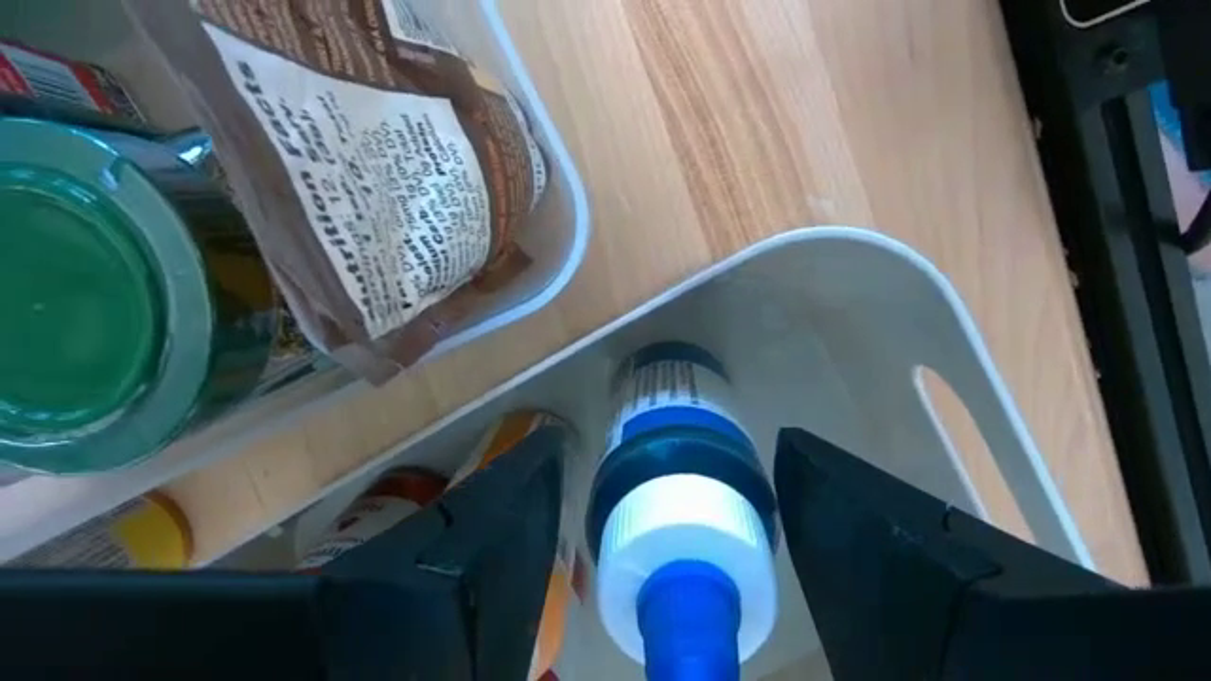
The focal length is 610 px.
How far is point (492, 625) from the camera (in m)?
0.066
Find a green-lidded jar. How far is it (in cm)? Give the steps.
Pixel: (78, 311)
Endpoints: (141, 139), (141, 458)
Apparent size = 458 - 139 = 319 px
Actual size ≈ 4.1 cm
Distance from the camera = focal length * actual size / apparent size = 610 * 4.1 / 319 = 7.8 cm
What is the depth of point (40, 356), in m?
0.077
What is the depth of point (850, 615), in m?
0.079
